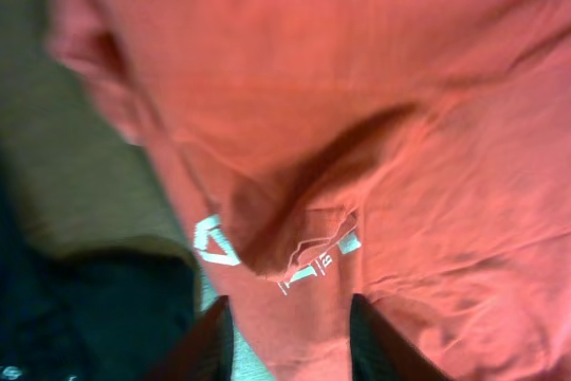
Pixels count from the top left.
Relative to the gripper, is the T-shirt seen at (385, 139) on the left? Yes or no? No
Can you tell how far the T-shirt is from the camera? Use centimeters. About 21.0 cm.
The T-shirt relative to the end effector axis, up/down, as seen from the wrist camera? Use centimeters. Shift 0.8 cm up to line up.
